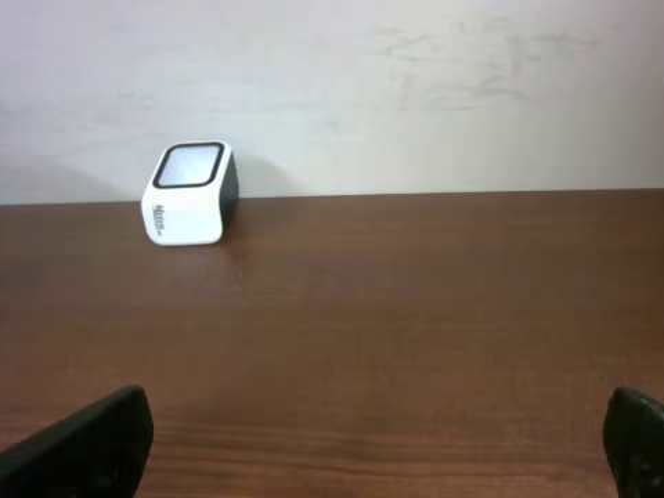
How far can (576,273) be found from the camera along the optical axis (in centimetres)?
41.9

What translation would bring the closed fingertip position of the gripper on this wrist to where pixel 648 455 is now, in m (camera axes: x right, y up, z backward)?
(0.048, -0.002, 0.020)

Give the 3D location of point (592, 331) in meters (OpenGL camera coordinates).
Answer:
(0.213, -0.067, -0.348)

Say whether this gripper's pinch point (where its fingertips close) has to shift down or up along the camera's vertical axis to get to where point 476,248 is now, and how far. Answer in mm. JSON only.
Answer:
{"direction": "up", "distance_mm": 35}

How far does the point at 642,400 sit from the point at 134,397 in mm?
99

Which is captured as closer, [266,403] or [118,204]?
[266,403]

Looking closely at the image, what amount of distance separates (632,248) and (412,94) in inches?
12.30

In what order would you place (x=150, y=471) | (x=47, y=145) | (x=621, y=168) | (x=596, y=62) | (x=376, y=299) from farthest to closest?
(x=47, y=145)
(x=621, y=168)
(x=596, y=62)
(x=376, y=299)
(x=150, y=471)

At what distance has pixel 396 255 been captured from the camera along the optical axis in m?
0.483

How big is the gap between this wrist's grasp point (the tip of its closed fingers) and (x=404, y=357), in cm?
26.1

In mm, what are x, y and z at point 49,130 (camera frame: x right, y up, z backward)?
(-391, 165, -655)

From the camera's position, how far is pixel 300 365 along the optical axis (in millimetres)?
352

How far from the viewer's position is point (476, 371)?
12.81 inches

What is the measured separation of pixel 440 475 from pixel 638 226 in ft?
1.319

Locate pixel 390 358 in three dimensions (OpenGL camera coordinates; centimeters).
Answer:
(4.6, -8.5, -34.7)

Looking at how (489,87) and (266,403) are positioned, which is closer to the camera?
(266,403)

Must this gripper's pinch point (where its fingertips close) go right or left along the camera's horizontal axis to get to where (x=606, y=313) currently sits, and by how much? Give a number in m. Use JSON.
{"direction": "right", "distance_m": 0.227}

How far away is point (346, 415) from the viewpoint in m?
0.304

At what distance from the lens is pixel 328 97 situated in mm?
579

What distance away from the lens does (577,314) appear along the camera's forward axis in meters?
0.367

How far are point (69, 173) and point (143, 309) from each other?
14.11 inches

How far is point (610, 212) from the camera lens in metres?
0.520

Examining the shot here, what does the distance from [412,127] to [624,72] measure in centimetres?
26.5

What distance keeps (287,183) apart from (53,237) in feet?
1.002

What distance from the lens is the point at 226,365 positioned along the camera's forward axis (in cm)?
36.0

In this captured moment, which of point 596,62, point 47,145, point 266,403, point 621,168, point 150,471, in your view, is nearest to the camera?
point 150,471

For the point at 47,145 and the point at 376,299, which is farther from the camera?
the point at 47,145
